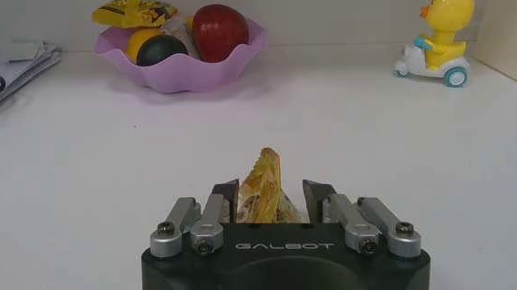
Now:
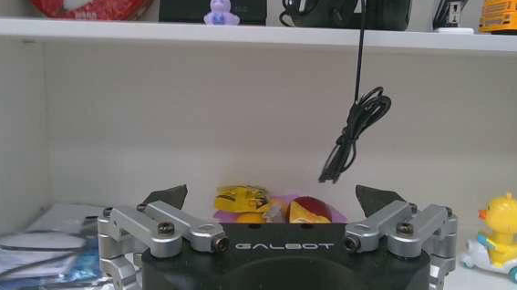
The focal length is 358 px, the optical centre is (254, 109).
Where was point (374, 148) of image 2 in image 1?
out of view
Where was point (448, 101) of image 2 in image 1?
out of view
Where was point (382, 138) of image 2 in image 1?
out of view
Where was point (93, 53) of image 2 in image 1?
out of view
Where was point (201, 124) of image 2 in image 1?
out of view
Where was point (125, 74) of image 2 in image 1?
out of view
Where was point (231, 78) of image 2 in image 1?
out of view
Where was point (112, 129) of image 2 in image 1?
out of view
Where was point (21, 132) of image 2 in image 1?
out of view
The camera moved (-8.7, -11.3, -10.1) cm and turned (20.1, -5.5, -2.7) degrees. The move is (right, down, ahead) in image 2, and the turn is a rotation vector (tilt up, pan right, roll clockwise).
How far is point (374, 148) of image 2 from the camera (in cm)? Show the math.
Match in image 1: out of view, so can't triangulate
Depth by eye ≈ 67.4 cm
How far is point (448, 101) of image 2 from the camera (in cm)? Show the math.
Match in image 1: out of view, so can't triangulate
Depth by eye ≈ 66.7 cm
